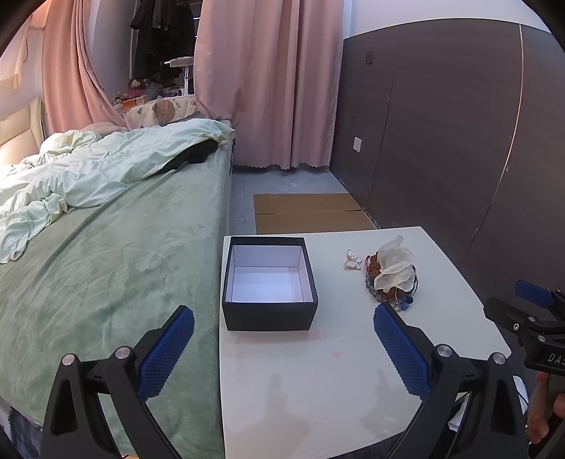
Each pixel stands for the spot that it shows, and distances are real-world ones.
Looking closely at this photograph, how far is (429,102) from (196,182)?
3.249ft

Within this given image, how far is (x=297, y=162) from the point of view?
5.872 ft

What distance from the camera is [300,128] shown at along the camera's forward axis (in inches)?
63.43

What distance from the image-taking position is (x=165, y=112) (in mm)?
1438

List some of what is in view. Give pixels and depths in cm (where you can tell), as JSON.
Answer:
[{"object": "green velvet cover", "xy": [100, 264], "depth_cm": 32.1}, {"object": "rumpled pale green quilt", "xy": [82, 179]}, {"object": "dark wood-panelled wall", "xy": [450, 135], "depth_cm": 65.0}]

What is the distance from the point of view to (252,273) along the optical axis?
0.340 meters

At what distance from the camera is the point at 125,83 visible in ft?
5.283

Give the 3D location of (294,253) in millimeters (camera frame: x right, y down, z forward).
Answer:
(17, 37, 338)

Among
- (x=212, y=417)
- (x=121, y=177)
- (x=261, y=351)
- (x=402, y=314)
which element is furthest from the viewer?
(x=121, y=177)

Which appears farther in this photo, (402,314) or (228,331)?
(402,314)

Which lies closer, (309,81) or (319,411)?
(319,411)

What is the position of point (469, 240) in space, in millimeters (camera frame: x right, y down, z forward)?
(682, 30, 613)

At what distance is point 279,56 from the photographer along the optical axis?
1.262 metres

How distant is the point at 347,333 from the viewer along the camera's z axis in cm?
26.6

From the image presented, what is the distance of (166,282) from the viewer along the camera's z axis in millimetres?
315

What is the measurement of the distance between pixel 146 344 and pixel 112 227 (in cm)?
49.0

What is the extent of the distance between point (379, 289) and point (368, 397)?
0.542ft

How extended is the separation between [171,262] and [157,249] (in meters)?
0.054
